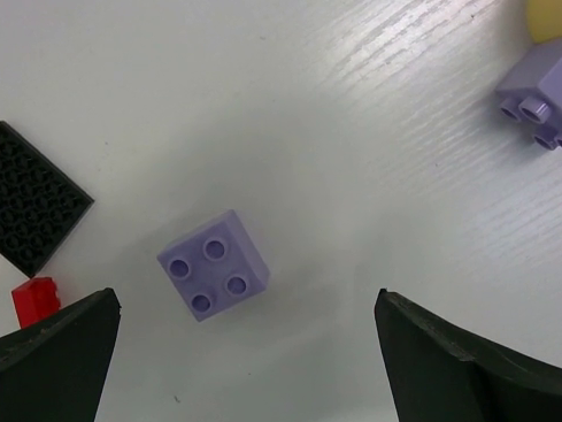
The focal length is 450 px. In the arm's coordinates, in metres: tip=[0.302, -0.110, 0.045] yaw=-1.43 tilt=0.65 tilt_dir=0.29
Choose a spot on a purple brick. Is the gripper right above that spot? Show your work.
Purple brick: at (216, 268)
Where the gripper would land: (253, 283)
Gap right in the picture ≈ -0.013 m
Gap up in the picture ≈ 0.006 m
Picture right, in the arm's axes = (cos(yaw), sin(yaw)) = (cos(-1.43), sin(-1.43)) = (0.140, -0.990)
Picture up, in the arm's axes = (-sin(yaw), cos(yaw)) = (0.990, 0.140)
Move = gap right · picture right + gap up · picture up = -0.013 · (0.140, -0.990) + 0.006 · (0.990, 0.140) = (0.004, 0.014) m
Goal = tip + move = (0.302, -0.110) + (0.004, 0.014) = (0.306, -0.096) m
Distance to move = √(0.004² + 0.014²) = 0.015 m
Lined up (within 0.02 m)? 0.015 < 0.02, so yes
